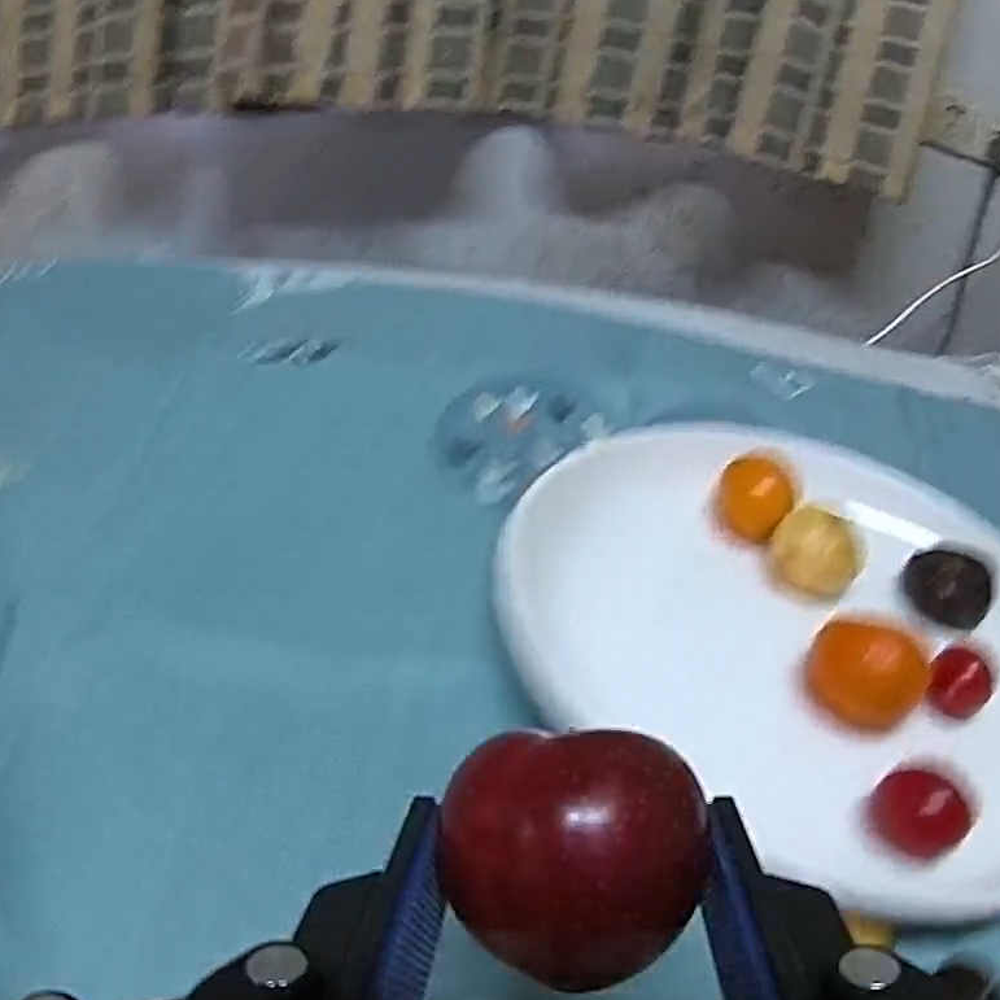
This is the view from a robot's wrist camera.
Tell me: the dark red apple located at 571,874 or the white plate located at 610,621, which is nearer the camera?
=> The dark red apple.
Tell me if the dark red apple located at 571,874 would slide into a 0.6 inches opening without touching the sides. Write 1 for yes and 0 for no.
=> 0
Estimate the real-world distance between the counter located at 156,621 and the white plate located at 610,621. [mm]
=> 163 millimeters.
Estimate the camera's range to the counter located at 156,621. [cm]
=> 25.1 centimeters.
